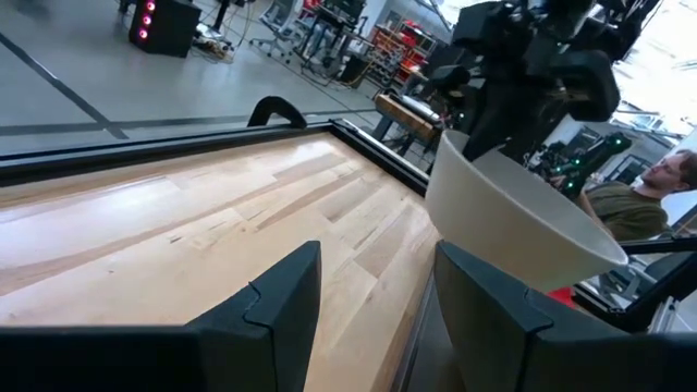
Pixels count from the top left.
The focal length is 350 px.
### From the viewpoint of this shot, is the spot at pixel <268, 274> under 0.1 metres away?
Yes.

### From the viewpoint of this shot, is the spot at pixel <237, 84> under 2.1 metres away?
No.

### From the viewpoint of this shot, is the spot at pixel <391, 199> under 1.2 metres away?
Yes.

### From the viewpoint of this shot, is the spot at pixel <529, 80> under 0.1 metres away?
No.

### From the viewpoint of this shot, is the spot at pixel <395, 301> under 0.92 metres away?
Yes.

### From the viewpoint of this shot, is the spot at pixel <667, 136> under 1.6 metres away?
No.

